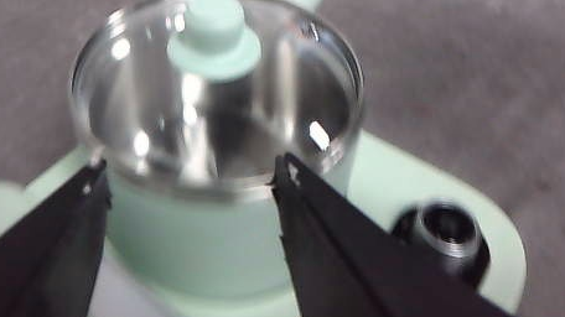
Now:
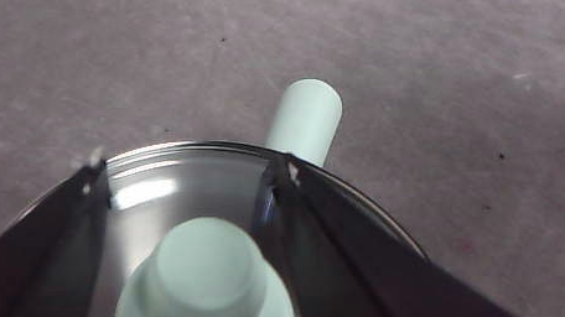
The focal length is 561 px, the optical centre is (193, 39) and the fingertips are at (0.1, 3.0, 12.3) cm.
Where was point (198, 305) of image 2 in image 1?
[211, 24]
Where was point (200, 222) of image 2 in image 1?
out of view
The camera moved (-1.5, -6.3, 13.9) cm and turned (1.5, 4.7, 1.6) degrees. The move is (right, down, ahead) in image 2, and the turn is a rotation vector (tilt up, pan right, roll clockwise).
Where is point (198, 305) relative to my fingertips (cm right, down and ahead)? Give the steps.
Same point in image 1: (211, 24)
Lens distortion: small
With the camera's turn undone = (211, 24) rotated by (-1.5, -4.7, -1.6) degrees = (165, 39)
Disparity in y = 39 - 305 = -266 px
Pixels from centre = 39 - 39 = 0 px
Depth = (focal length · move down - pixels from centre · move ahead) / disparity = (561 · (-6.3) - 0 · 13.9) / (-266) = (-3534.3 - 0) / (-266) = -3534.3 / (-266) = 13.3 cm
Right of the camera = (x - centre x) · depth / focal length = (198 - 193) · 13.3 / 561 = 0.1 cm
Down from the camera = (y - centre y) · depth / focal length = (305 - 39) · 13.3 / 561 = 6.3 cm
From the fingertips = (right, down, depth) - fingertips = (0.1, 6.3, 13.3) - (0.1, 3.0, 12.3) = (0.0, 3.3, 1.0) cm
Between the fingers? no
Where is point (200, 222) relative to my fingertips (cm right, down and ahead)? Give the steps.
Same point in image 1: out of view, so can't triangulate
Depth ≈ 15.4 cm
Right of the camera = (x - centre x) · depth / focal length = (200 - 193) · 15.4 / 561 = 0.2 cm
Down from the camera = (y - centre y) · depth / focal length = (222 - 39) · 15.4 / 561 = 5.0 cm
From the fingertips = (right, down, depth) - fingertips = (0.2, 5.0, 15.4) - (0.1, 3.0, 12.3) = (0.1, 2.0, 3.1) cm
Between the fingers? no
